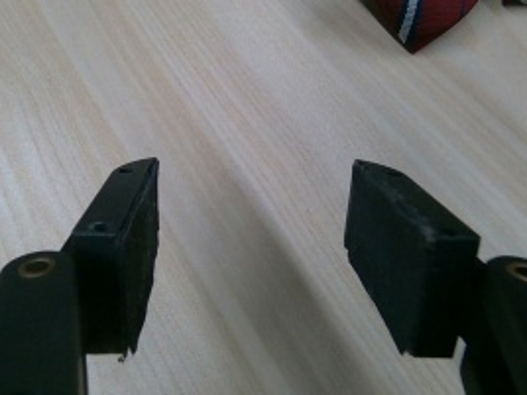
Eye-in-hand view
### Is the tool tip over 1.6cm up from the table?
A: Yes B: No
A: Yes

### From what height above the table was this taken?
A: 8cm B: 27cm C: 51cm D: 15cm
D: 15cm

